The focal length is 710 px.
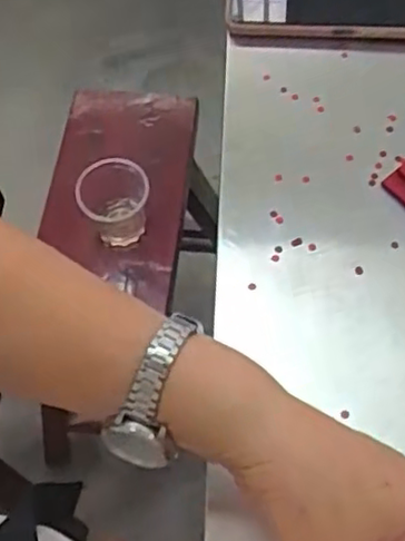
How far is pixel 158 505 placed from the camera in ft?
3.892

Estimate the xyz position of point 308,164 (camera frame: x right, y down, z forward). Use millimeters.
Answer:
(74, -74, 490)

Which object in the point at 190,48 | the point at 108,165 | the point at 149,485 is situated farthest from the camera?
the point at 190,48

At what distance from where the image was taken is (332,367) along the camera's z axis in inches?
16.98

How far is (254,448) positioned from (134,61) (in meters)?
1.416

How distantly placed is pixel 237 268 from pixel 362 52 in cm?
21.1

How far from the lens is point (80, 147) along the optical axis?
0.845 meters

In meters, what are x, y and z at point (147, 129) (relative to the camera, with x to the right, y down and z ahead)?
(-0.067, -0.170, 0.857)

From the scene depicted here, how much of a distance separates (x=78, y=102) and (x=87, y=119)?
1.43 inches

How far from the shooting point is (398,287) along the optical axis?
0.452m

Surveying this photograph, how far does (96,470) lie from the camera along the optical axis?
120.5 cm

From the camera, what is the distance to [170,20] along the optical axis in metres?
1.541

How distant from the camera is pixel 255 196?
0.482 m

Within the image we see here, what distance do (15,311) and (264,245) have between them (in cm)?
20.2

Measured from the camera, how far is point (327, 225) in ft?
1.553

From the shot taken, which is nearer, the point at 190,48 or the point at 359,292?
the point at 359,292

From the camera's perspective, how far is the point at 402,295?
450mm

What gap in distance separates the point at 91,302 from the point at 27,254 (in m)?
0.034

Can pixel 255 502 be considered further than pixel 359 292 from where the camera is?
No

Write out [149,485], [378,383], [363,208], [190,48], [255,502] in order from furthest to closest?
[190,48]
[149,485]
[363,208]
[378,383]
[255,502]

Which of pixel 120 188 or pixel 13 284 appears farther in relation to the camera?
pixel 120 188

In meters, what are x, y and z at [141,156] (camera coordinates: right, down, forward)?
(-0.070, -0.132, 0.820)

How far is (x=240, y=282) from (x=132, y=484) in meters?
0.823
